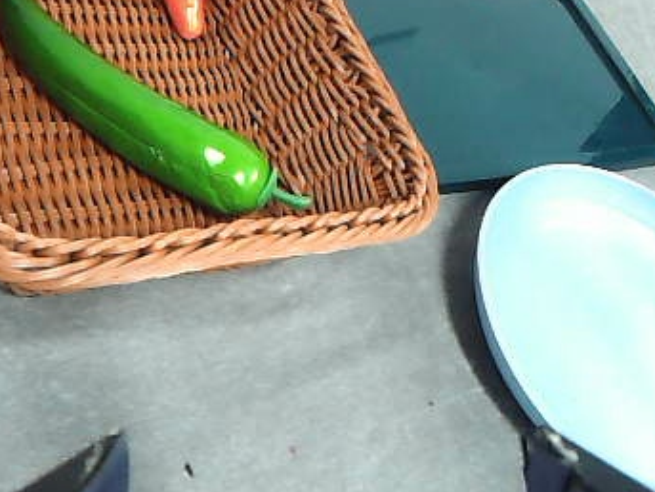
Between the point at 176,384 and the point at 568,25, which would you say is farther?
the point at 568,25

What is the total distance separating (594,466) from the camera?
0.371 ft

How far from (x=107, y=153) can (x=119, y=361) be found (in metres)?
0.09

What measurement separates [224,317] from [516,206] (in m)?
0.18

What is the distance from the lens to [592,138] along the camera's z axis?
53.8cm

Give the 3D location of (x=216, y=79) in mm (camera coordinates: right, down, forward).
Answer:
(-52, -78, 408)

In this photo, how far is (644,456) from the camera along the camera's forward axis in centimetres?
40.7

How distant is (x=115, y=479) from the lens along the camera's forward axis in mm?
120

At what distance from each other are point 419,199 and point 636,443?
0.557 feet

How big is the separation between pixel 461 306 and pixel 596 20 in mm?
302

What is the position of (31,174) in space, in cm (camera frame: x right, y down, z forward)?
(-11.4, -2.7, 33.7)

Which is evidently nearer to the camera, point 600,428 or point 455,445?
point 455,445

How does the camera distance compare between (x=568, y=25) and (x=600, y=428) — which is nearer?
(x=600, y=428)

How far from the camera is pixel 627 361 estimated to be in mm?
439

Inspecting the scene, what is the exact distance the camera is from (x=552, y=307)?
43.6 centimetres

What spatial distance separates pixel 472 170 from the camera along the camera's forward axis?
46.9 centimetres

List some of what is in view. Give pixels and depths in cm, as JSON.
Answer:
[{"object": "glossy dark green pepper", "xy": [128, 115], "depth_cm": 34.0}, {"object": "dark green flat tray", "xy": [499, 61], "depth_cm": 54.0}, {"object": "brown wicker basket", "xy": [337, 111], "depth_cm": 38.5}, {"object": "blue plate", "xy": [642, 336], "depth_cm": 45.5}]

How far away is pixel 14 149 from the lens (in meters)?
0.34
